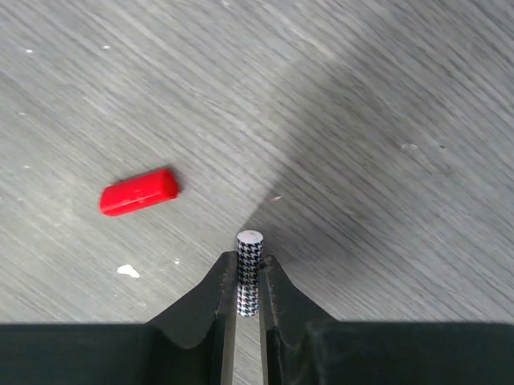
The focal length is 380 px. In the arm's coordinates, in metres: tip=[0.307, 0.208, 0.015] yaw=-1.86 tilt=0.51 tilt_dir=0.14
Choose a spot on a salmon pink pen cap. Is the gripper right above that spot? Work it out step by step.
Salmon pink pen cap: at (148, 189)
Where the gripper would land: (249, 254)
Error right in the image ≈ -0.037 m
Error up in the image ≈ 0.029 m
Image right, in the arm's axes = (cos(yaw), sin(yaw)) = (cos(-1.86), sin(-1.86)) = (-0.285, -0.958)
Image up, in the arm's axes = (-sin(yaw), cos(yaw)) = (0.958, -0.285)
Move = error right * image right + error up * image up = -0.037 * (-0.285, -0.958) + 0.029 * (0.958, -0.285) = (0.038, 0.027) m
Target = tip + move = (0.307, 0.208) + (0.038, 0.027) = (0.345, 0.235) m
Length of the move = sqrt(0.038^2 + 0.027^2) = 0.047 m
Lined up (within 0.02 m)? 0.047 >= 0.02, so no
